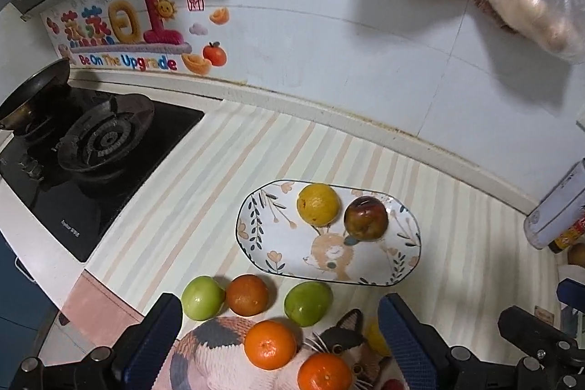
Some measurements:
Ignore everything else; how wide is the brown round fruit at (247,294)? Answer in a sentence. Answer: From the image, the width of the brown round fruit at (247,294) is estimated at 5.4 cm.
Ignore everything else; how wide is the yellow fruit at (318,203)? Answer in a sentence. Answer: From the image, the width of the yellow fruit at (318,203) is estimated at 6.2 cm.
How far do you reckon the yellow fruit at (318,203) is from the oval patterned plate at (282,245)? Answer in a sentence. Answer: The straight-line distance between the yellow fruit at (318,203) and the oval patterned plate at (282,245) is 8.2 cm.
